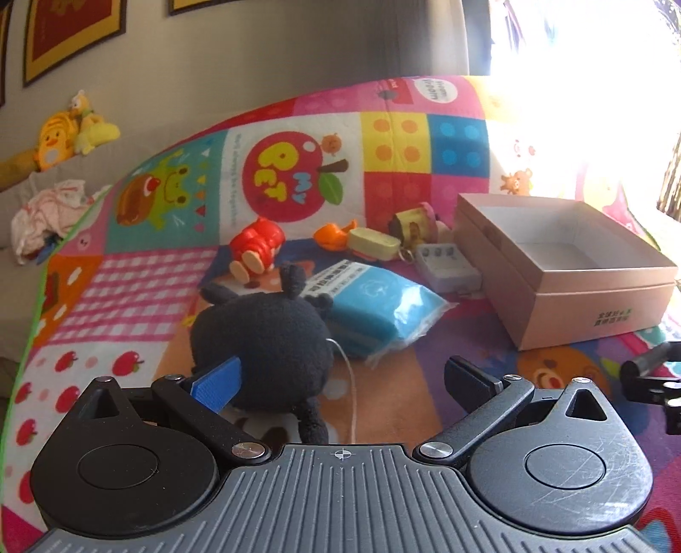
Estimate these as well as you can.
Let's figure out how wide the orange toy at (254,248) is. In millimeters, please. 50 mm
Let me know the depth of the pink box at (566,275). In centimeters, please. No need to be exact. 18 cm
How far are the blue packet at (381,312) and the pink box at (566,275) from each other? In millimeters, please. 132 mm
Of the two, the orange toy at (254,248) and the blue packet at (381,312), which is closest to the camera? the blue packet
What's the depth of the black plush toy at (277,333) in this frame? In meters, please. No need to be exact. 0.15 m
